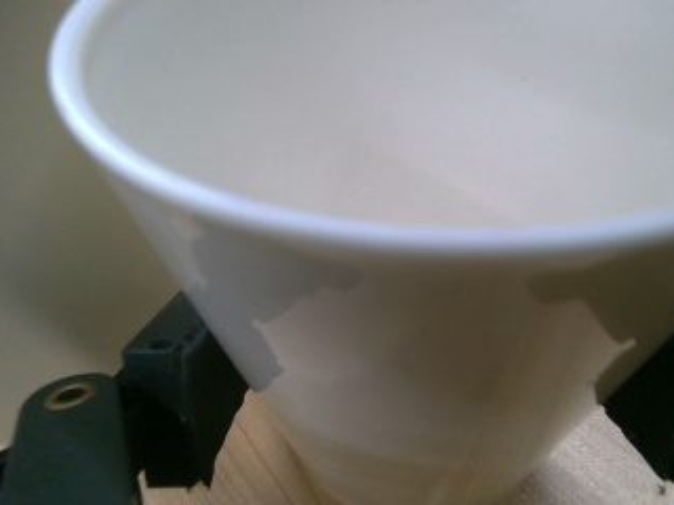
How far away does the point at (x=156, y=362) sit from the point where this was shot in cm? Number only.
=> 6.8
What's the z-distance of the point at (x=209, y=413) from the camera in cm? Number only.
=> 7.5
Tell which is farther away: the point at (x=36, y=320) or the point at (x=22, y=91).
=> point at (x=36, y=320)
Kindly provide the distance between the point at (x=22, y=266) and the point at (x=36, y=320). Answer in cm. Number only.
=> 1.3
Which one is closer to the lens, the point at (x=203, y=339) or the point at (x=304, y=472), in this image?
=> point at (x=203, y=339)
